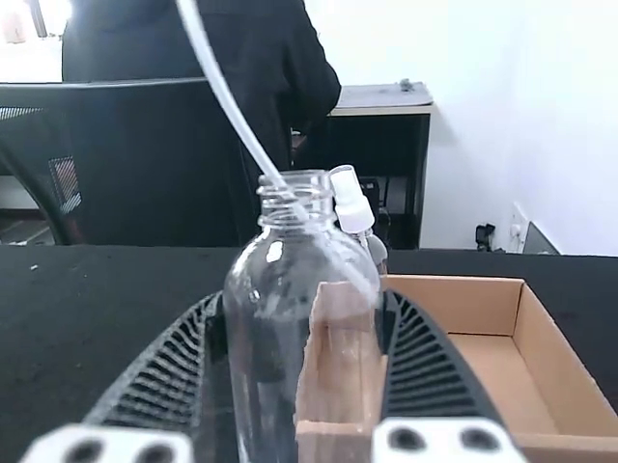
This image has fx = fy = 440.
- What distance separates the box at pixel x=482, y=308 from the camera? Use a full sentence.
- The box at pixel x=482, y=308 is at a depth of 343 mm.
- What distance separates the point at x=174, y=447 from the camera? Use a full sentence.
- The point at x=174, y=447 is at a depth of 76 mm.
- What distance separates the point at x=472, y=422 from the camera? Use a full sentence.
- The point at x=472, y=422 is at a depth of 80 mm.
